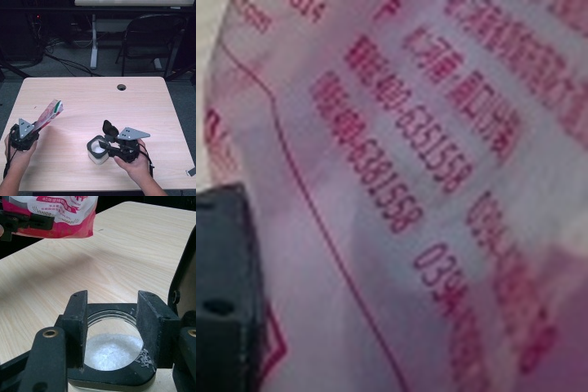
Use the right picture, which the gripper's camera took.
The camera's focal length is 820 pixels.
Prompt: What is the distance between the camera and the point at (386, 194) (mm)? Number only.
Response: 96

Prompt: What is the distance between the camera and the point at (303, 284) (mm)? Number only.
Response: 94

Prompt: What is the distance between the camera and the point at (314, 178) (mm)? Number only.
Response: 106

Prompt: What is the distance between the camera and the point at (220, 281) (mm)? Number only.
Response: 92

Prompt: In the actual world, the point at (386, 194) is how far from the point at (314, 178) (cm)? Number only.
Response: 1.4

